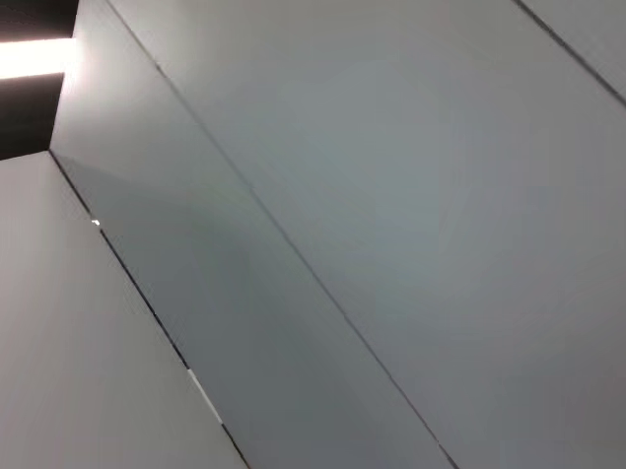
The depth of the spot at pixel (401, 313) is 73.8 cm.
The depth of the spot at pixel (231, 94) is 80.7 cm.
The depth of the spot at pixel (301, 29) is 69.6 cm.
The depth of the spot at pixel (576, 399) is 61.3 cm.
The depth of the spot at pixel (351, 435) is 86.0 cm.
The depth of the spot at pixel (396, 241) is 70.6 cm.
